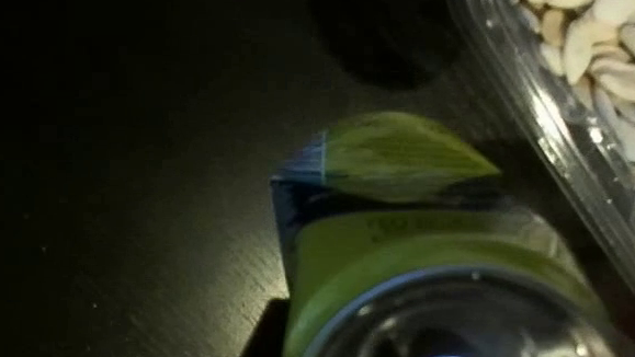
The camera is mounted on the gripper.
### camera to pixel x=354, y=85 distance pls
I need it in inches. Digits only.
12.5

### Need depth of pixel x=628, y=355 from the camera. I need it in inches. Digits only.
5.6

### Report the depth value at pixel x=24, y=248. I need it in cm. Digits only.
35.0

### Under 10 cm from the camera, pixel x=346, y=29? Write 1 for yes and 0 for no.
0

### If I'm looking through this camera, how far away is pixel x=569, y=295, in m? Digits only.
0.136

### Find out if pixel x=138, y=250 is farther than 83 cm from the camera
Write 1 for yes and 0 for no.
0

